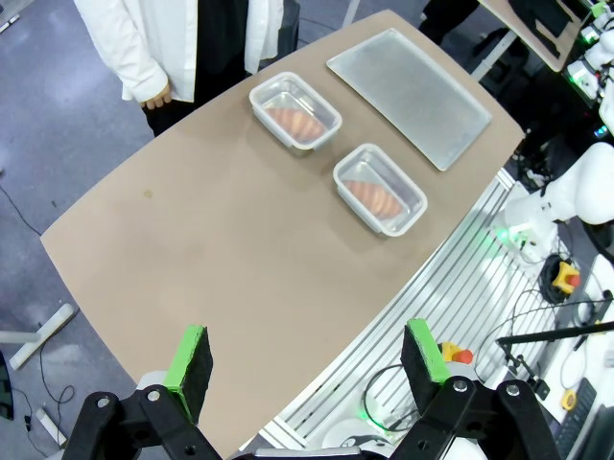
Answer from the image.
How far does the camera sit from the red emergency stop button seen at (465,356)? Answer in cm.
72.0 cm
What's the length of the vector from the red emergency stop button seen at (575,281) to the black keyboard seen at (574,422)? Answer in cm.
47.7 cm
